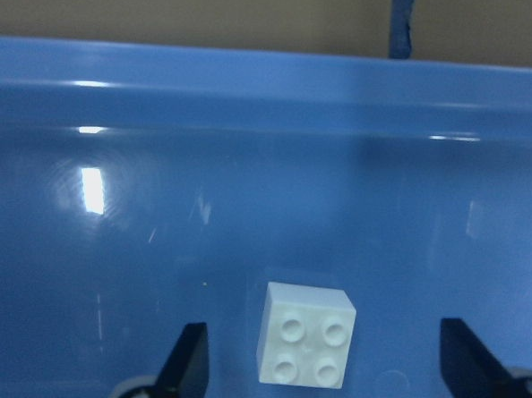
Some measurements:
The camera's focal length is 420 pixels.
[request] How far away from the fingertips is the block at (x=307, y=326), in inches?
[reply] around 0.3 in
